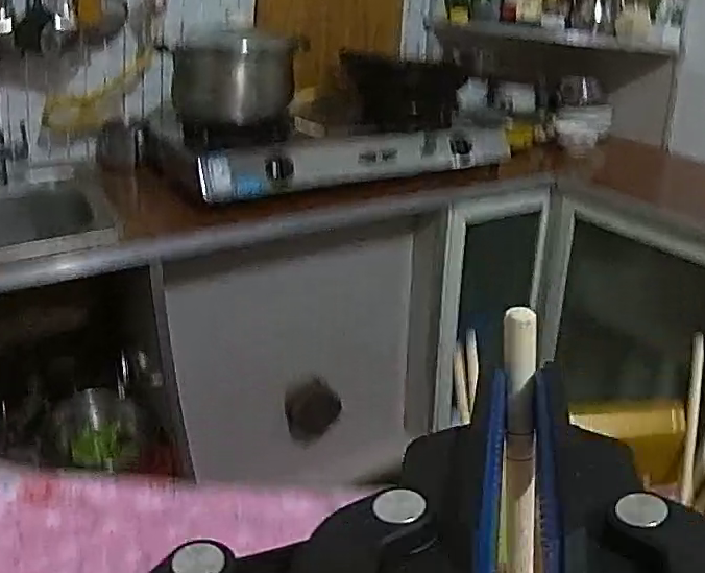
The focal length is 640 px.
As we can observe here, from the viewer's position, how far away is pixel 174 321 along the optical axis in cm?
107.1

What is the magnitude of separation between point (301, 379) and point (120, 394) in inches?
15.84

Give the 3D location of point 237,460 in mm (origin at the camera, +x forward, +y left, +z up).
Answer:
(1262, 244, -348)

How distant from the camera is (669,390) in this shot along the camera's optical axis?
1294 millimetres

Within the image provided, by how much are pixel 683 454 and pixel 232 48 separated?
101.4 cm

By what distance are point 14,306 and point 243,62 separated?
0.581 meters

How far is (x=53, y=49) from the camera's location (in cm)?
114.9

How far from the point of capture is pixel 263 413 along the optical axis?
1.266m

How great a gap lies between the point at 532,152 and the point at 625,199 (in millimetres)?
377

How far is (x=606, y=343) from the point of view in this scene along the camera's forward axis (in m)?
1.428

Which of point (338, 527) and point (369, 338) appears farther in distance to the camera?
point (369, 338)

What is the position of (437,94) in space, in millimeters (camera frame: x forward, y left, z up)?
(1379, -180, 425)

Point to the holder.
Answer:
(629, 428)

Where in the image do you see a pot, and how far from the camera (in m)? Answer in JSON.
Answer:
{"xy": [233, 78], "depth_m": 1.119}

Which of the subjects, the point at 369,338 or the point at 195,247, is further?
the point at 369,338

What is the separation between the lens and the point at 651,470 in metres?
0.327

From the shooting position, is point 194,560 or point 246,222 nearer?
point 194,560

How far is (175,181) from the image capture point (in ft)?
3.899

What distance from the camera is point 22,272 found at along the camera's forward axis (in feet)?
2.784
